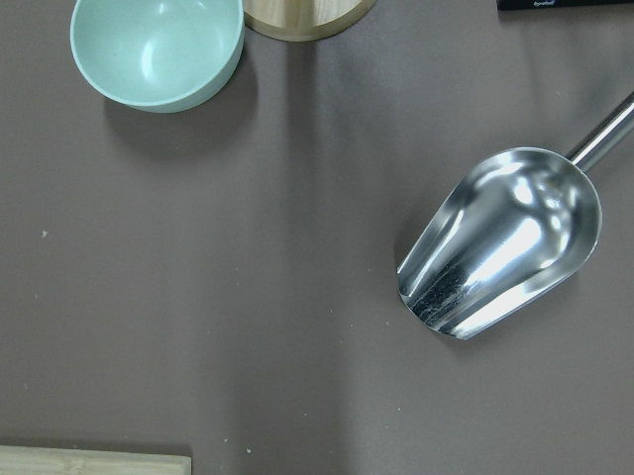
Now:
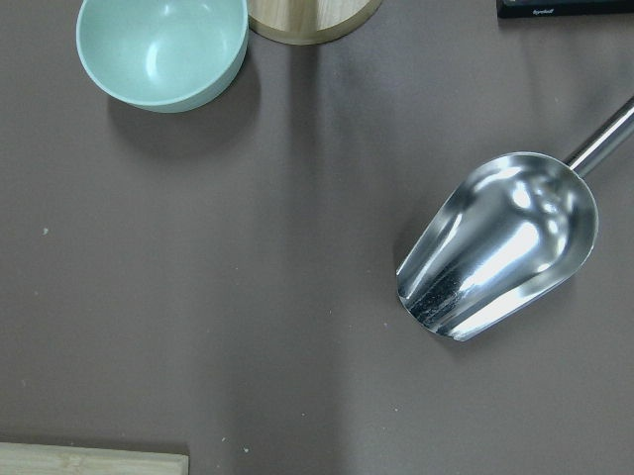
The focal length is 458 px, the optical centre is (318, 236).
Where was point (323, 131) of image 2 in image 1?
[321, 128]
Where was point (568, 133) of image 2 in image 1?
[570, 126]
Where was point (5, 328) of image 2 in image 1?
[6, 331]
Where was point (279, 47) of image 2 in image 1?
[276, 44]
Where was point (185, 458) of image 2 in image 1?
[188, 460]
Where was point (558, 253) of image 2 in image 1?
[561, 249]
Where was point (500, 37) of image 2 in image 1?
[501, 29]
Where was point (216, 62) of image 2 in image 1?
[212, 61]
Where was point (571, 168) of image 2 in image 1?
[573, 163]
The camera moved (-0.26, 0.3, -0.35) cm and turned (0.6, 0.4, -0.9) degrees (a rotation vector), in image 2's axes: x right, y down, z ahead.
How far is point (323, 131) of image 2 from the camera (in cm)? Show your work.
In image 1: (321, 128)
Lens distortion: small
With the camera's turn undone = (321, 128) rotated by (-0.6, -0.4, 0.9) degrees = (319, 133)
Disparity in x = 319 - 323 = -4 px, too small to triangulate
Estimated depth: about 38.2 cm
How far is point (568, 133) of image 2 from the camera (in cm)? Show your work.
In image 1: (570, 126)
Lens distortion: small
With the camera's turn undone = (570, 126) rotated by (-0.6, -0.4, 0.9) degrees = (567, 135)
Disparity in y = 135 - 133 = 2 px, too small to triangulate
Estimated depth: about 36.4 cm
